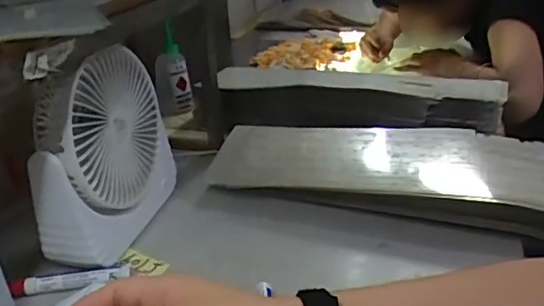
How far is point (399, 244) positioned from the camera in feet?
1.82

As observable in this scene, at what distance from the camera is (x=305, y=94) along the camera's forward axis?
0.81m

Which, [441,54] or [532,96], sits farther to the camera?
[441,54]

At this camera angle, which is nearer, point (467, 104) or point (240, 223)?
point (240, 223)

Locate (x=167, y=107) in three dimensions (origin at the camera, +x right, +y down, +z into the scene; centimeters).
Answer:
(-18.2, -8.0, 95.8)

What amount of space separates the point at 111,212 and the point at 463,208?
35.3cm

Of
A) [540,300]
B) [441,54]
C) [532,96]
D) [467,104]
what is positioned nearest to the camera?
[540,300]

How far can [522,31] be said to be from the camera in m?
1.01

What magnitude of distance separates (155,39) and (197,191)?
348 millimetres

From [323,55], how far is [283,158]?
741mm

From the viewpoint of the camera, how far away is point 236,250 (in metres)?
0.61

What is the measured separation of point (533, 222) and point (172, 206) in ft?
1.31

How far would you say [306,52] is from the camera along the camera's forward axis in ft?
4.45

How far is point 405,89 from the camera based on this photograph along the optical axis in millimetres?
797

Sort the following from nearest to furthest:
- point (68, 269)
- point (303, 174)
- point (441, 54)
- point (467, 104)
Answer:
point (68, 269), point (303, 174), point (467, 104), point (441, 54)

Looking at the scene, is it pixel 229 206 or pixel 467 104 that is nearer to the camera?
pixel 229 206

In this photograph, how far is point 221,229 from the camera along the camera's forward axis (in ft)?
2.06

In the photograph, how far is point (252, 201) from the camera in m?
0.64

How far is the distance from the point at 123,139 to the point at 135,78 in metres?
0.07

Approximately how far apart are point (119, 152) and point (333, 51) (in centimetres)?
89.7

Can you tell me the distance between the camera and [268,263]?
596 mm

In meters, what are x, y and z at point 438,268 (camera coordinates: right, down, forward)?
(0.163, 0.113, 0.536)

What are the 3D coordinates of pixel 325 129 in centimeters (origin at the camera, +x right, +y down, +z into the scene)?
(6.9, -3.0, 69.6)
